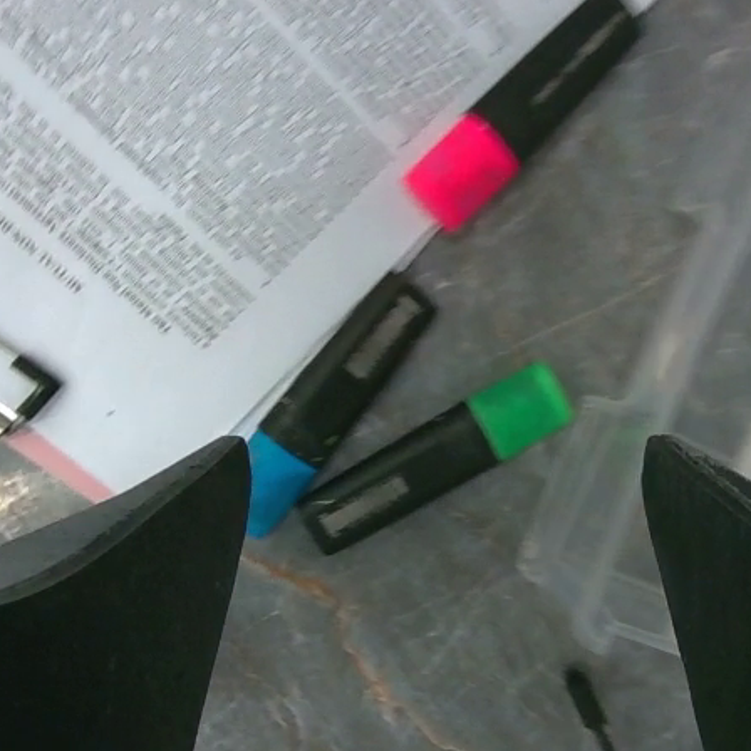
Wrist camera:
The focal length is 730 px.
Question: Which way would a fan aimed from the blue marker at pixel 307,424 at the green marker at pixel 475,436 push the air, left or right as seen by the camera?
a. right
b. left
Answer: a

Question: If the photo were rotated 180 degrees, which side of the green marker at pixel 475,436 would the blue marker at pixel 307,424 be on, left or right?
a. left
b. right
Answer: b

